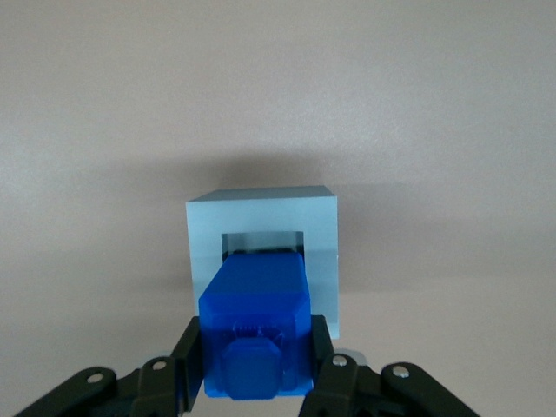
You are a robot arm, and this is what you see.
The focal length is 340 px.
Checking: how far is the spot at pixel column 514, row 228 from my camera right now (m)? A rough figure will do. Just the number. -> 0.28
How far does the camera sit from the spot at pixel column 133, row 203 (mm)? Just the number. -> 283
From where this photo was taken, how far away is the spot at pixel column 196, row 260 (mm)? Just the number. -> 211
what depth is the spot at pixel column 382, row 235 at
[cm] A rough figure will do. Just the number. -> 28
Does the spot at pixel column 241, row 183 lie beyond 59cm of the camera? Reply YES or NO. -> NO
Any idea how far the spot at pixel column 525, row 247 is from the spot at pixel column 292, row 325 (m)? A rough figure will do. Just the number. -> 0.25
